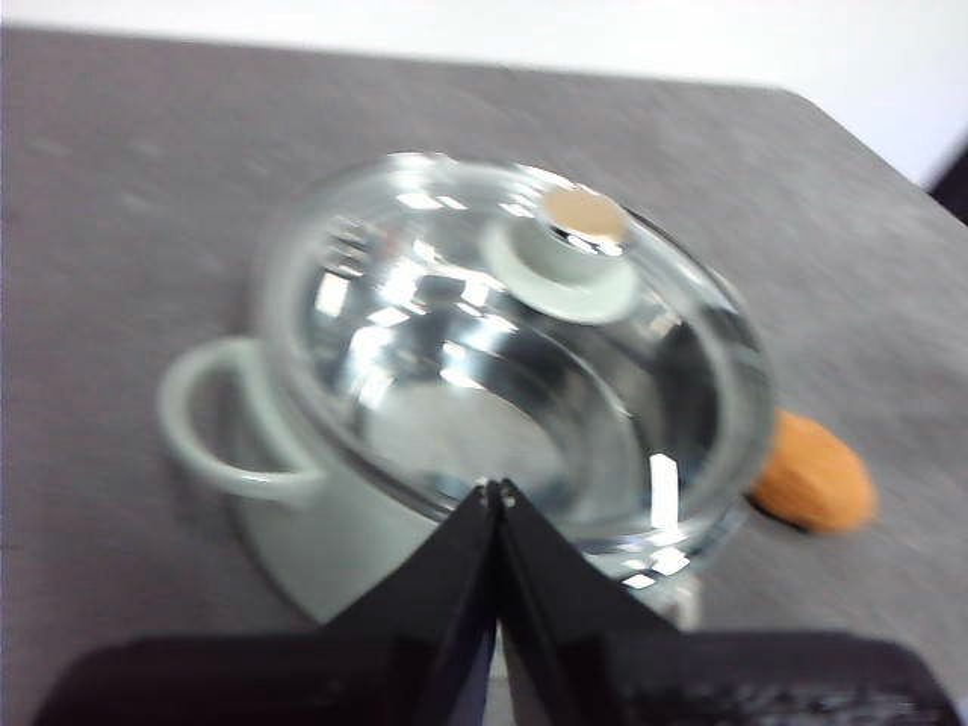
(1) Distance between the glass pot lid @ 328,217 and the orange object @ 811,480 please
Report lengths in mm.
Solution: Roughly 333 mm
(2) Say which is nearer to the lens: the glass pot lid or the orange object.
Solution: The glass pot lid
